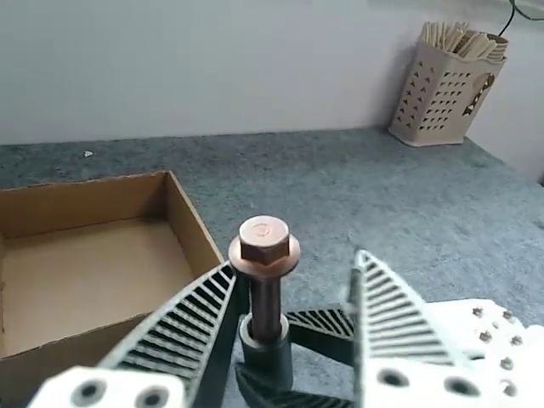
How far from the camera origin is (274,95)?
55.7 centimetres

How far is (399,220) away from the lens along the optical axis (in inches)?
18.50

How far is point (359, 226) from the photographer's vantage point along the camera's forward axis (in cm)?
44.4

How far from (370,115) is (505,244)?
0.305 meters

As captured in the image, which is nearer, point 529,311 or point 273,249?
point 273,249

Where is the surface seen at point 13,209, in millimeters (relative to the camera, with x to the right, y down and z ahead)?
(-209, 5, 311)

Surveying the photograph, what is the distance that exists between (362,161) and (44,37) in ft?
1.397

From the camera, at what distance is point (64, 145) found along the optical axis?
45.6 centimetres

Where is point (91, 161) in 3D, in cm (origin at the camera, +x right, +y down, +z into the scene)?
(-20.8, -4.9, 44.4)

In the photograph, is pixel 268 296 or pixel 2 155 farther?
pixel 2 155

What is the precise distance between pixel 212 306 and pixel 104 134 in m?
0.439

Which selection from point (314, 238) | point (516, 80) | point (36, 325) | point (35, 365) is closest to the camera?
point (35, 365)

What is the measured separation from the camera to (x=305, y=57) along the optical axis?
21.31 inches

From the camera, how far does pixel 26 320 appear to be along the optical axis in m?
0.273

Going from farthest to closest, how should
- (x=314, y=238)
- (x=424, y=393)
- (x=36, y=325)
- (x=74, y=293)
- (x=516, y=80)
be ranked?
(x=516, y=80)
(x=314, y=238)
(x=74, y=293)
(x=36, y=325)
(x=424, y=393)

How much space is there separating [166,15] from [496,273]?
0.465m

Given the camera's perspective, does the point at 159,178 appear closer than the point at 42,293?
No

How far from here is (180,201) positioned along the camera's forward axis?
13.72 inches

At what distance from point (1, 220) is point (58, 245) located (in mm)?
46

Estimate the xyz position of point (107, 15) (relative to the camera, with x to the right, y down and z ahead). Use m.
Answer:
(-0.173, -0.198, 0.405)

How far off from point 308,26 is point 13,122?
37.7cm

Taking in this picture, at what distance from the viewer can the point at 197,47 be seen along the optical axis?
0.466 metres

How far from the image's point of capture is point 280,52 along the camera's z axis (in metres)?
0.520
